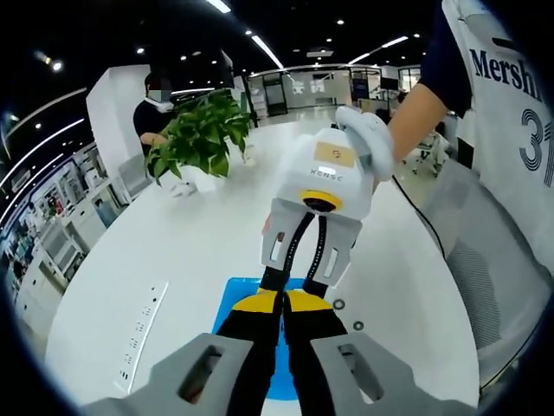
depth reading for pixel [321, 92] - 5.30 metres.
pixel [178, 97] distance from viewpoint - 4.08 metres.
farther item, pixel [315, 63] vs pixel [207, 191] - Pixel [315, 63].
